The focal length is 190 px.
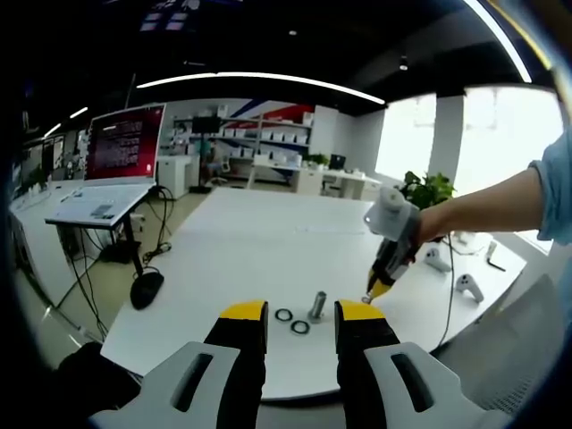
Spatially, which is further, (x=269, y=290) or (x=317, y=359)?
(x=269, y=290)

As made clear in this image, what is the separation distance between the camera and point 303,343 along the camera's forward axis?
0.930 ft

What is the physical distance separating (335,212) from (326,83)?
3.79 m

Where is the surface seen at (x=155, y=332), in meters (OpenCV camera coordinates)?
(-0.256, 0.209, 0.223)

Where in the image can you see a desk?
[94,207]

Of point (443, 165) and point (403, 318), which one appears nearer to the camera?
point (403, 318)

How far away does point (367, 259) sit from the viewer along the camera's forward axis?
0.59 metres

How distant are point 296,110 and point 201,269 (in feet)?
17.98

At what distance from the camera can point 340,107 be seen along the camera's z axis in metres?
4.93

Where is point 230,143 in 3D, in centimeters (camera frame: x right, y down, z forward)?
(-180.9, -201.6, 463.9)

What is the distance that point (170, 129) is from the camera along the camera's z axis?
408.5cm

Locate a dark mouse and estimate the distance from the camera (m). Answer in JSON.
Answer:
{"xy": [146, 288], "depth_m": 0.292}

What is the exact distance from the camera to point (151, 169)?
419 mm

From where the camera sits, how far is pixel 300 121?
4.97 meters

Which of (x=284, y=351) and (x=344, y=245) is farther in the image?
(x=344, y=245)

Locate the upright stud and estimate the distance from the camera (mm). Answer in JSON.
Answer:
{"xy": [317, 306], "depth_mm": 326}

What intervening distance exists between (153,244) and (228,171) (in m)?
2.97

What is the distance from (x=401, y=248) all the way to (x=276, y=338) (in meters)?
0.26

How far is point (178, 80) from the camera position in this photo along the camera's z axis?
3.36 metres

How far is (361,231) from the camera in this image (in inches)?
32.48
